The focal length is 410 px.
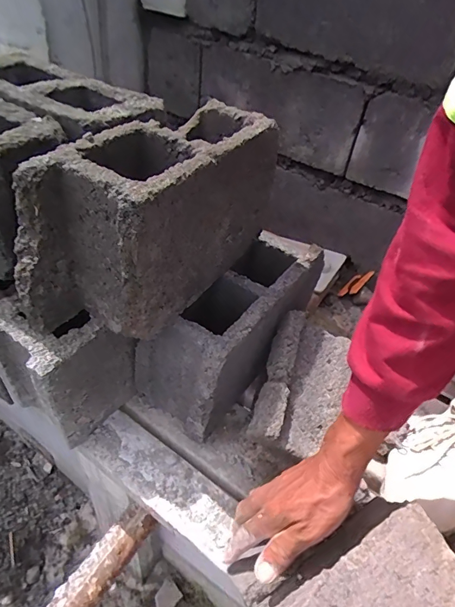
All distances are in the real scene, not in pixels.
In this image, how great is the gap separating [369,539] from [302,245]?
2.521 feet

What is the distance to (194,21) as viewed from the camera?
1.037 meters

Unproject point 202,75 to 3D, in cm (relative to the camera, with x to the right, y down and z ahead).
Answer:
(-6.8, -61.2, 109.5)

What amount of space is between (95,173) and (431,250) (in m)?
0.279

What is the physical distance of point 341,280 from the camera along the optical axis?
1.031 metres

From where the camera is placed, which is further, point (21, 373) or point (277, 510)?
point (21, 373)

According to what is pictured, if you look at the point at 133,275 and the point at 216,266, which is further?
the point at 216,266

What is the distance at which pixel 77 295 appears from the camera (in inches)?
18.55

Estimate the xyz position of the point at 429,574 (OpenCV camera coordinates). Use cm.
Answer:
(18.3, 24.5, 36.9)

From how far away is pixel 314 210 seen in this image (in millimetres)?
1034

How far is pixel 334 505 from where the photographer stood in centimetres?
37.7

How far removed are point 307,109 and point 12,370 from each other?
0.799 metres

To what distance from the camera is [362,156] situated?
89.8 cm

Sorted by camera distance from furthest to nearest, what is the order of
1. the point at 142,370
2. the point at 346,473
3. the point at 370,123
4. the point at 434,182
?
1. the point at 370,123
2. the point at 142,370
3. the point at 346,473
4. the point at 434,182

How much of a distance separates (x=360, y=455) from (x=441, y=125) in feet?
0.919

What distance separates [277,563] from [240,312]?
0.892 ft

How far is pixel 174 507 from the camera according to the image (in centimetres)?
52.7

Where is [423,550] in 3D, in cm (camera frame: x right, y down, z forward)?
(18.0, 22.7, 37.6)

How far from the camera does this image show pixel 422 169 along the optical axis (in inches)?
11.71

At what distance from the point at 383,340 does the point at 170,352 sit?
27.7 centimetres

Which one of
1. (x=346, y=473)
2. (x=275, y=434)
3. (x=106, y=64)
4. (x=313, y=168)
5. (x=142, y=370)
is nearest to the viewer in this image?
(x=346, y=473)

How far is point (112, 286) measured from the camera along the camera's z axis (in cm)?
42.6

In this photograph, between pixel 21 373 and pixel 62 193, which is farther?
pixel 21 373
